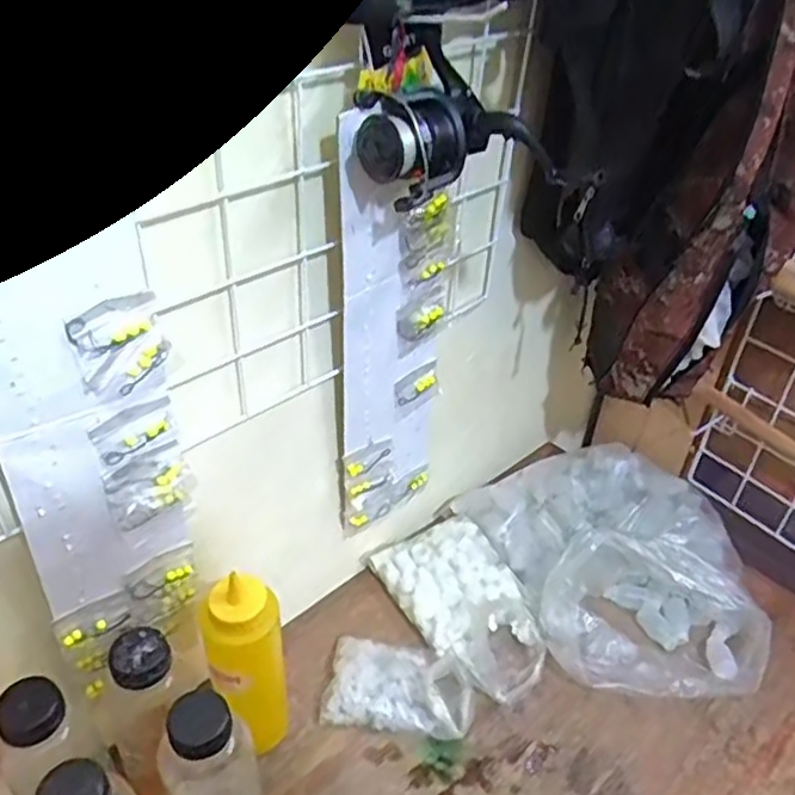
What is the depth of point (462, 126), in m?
0.431
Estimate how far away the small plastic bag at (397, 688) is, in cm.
69.2
